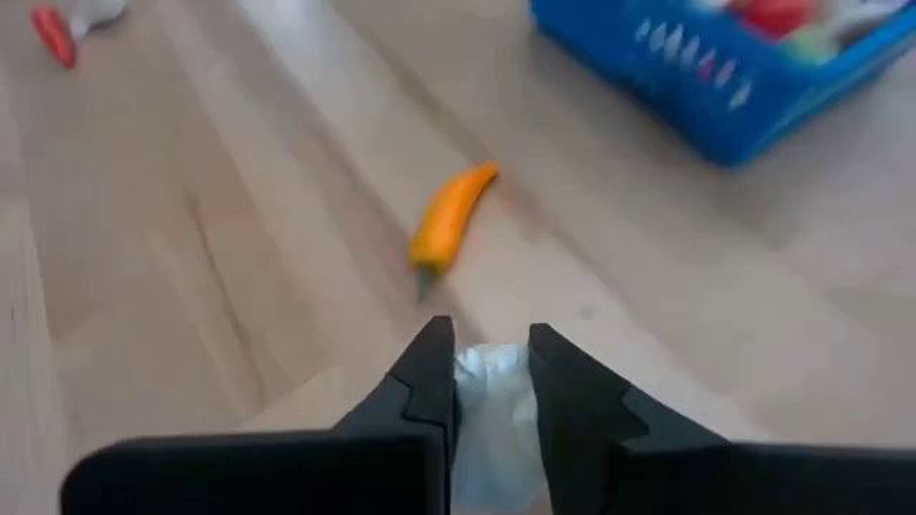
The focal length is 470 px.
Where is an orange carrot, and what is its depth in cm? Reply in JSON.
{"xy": [450, 216], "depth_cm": 16.7}
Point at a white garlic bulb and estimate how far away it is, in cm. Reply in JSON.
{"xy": [495, 408], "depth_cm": 9.3}
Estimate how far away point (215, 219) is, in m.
0.199
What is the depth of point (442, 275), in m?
0.169
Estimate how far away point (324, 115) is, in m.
0.220
